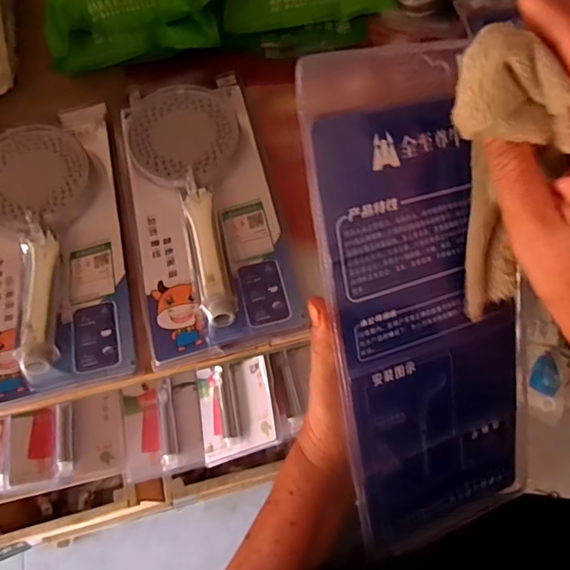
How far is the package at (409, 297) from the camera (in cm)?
30.5
